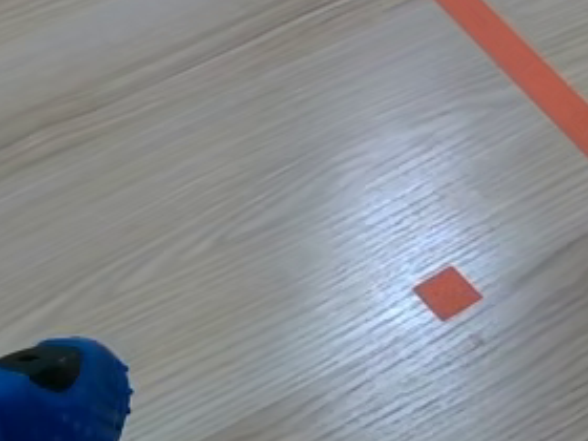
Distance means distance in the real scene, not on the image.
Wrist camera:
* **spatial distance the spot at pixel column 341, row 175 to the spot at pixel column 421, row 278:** 64 millimeters
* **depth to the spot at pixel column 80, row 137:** 399 millimeters
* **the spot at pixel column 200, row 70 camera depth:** 416 millimeters
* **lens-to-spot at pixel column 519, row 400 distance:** 298 millimeters
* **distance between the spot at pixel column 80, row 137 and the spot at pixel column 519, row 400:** 232 millimeters
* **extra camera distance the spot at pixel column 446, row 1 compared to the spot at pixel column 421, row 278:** 94 millimeters
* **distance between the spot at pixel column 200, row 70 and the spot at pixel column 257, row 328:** 147 millimeters
